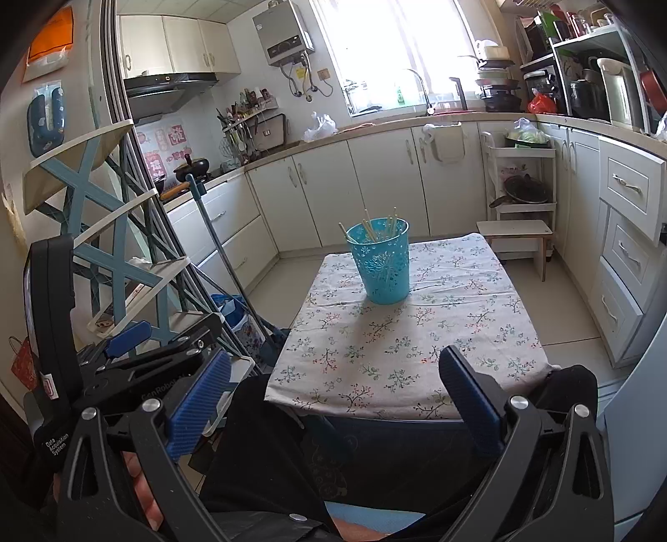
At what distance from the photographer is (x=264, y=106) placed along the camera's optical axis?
5.481 feet

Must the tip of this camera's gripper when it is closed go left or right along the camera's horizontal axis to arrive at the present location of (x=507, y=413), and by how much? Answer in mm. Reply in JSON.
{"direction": "right", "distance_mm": 57}

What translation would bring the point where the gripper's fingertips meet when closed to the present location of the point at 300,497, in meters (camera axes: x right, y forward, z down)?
(-0.049, 0.129, 0.266)

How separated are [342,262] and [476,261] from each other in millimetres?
391

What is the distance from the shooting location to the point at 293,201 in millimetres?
1659

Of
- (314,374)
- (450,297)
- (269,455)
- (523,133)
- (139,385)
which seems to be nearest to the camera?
(139,385)

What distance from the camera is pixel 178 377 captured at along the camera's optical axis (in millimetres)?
111

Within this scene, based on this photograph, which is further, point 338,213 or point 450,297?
point 338,213

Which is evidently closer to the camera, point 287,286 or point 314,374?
point 314,374

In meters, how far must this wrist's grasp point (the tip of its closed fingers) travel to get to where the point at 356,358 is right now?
0.348

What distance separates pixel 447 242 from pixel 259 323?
0.704m

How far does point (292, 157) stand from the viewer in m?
1.468

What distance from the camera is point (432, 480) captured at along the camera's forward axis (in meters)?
0.507

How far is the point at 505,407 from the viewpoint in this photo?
0.212ft

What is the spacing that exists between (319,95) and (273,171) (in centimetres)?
77.8

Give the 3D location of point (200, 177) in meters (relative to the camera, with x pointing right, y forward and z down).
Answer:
(-0.919, 1.483, -0.695)

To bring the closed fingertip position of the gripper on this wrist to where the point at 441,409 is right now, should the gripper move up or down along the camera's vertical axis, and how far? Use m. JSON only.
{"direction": "down", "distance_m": 0.158}

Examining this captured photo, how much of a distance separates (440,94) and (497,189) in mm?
966

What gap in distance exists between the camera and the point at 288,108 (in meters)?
1.736

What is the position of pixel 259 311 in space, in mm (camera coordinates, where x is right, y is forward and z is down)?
(-454, 1498, 195)

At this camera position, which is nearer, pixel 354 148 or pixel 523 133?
pixel 523 133

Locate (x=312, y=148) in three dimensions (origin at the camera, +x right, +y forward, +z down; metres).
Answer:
(-0.134, 1.400, -0.787)

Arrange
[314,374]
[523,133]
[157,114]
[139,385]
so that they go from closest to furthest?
1. [139,385]
2. [314,374]
3. [523,133]
4. [157,114]

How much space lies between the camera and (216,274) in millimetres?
1385

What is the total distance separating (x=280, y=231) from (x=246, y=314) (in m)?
0.974

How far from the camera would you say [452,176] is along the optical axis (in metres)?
1.243

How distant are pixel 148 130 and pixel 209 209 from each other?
0.971 metres
